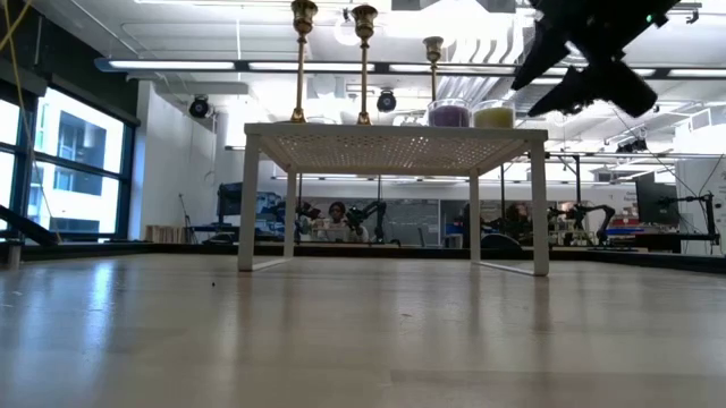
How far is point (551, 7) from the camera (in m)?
0.346
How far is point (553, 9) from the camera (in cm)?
34.5
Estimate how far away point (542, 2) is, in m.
0.357
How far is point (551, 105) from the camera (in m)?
0.415
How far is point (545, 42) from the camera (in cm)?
41.8
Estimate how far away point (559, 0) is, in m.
0.337
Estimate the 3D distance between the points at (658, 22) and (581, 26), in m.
0.098
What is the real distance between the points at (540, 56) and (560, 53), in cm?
2.7
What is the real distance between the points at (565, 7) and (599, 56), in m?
0.076
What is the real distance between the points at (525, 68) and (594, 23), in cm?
11.7
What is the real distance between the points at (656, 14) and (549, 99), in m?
0.111
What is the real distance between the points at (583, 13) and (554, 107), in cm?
11.3
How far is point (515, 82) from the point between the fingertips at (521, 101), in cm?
2.5
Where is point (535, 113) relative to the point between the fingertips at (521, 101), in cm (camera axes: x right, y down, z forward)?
0.9, 2.0, -1.9
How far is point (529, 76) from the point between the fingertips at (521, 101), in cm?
3.2
